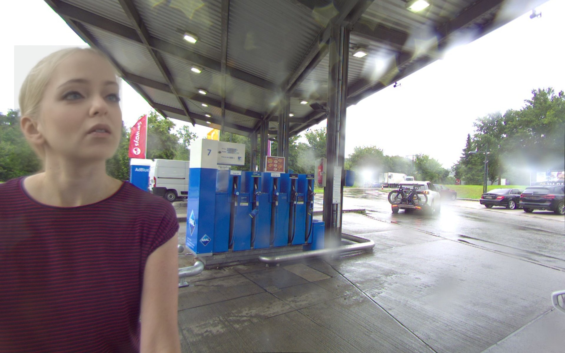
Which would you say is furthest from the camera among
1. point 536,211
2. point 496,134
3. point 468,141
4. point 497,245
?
point 496,134

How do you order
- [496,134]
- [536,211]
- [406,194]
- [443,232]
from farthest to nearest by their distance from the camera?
[496,134], [536,211], [406,194], [443,232]

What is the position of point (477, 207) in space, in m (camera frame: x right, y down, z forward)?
(12.03, 1.75, 18.05)

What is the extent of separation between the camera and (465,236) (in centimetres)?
790

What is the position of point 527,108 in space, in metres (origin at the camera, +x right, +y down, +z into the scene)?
(39.72, -10.91, 47.31)

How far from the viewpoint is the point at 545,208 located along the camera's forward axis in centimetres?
1820

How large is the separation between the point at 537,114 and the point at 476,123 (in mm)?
8281

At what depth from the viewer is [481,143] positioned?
49.6 m

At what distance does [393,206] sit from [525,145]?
5009 cm

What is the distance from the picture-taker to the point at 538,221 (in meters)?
11.9

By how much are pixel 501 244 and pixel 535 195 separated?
1356cm

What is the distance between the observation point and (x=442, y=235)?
306 inches

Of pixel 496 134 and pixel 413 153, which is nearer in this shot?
pixel 496 134

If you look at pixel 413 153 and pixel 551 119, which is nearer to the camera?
pixel 551 119

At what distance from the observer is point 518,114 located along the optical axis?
142 ft

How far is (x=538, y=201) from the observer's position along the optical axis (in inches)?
651

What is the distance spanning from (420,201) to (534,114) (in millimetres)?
48935

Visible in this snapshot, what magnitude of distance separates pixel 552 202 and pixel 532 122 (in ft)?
113

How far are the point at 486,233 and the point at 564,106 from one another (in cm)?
4878

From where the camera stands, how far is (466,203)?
22216mm

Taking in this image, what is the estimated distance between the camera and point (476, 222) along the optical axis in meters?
10.4

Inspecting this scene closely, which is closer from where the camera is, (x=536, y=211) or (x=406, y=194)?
(x=406, y=194)

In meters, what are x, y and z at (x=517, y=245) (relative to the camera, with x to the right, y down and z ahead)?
(5.71, 1.57, 7.10)
